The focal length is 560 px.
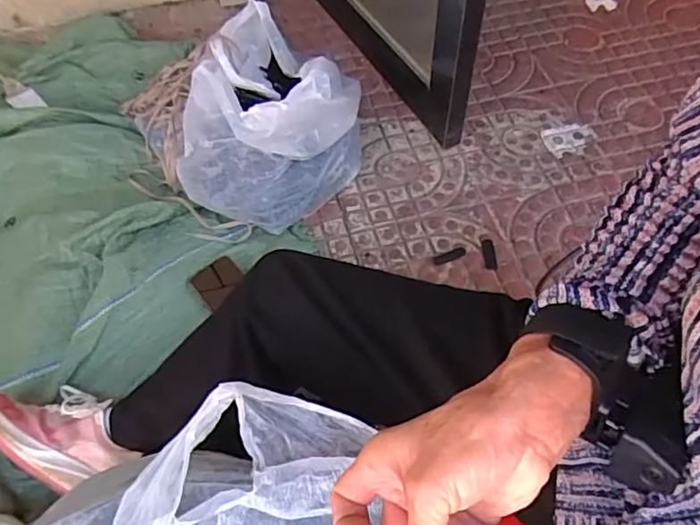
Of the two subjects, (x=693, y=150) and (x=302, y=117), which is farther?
(x=302, y=117)

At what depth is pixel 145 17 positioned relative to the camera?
132.1cm

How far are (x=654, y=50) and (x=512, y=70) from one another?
1.148 feet

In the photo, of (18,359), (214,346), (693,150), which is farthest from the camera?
(18,359)

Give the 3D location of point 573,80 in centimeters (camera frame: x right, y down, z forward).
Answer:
(49.6, -40.2, 125.4)

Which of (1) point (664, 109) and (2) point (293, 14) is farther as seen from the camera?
(2) point (293, 14)

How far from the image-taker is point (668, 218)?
321 millimetres

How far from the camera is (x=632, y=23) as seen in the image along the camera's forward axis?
139.3 centimetres

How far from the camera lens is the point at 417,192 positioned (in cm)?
103.5

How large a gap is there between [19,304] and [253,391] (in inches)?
25.93

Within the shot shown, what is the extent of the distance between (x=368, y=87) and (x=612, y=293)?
1.01 meters

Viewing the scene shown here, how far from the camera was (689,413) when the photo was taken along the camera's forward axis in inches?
10.44

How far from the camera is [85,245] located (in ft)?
3.05

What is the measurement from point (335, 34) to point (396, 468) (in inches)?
46.89

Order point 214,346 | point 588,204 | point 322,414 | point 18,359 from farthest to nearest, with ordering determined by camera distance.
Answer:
point 588,204, point 18,359, point 214,346, point 322,414

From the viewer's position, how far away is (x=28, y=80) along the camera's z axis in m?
1.13

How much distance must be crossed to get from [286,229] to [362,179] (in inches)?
7.36

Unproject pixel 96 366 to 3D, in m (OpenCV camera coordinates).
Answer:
(-0.371, 0.153, 0.820)

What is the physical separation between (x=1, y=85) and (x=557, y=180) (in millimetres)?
1106

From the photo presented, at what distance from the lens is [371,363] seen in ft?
1.63

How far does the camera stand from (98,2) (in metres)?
1.32

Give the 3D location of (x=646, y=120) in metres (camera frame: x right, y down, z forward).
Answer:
(0.608, -0.291, 1.159)

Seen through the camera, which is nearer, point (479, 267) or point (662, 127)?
point (479, 267)
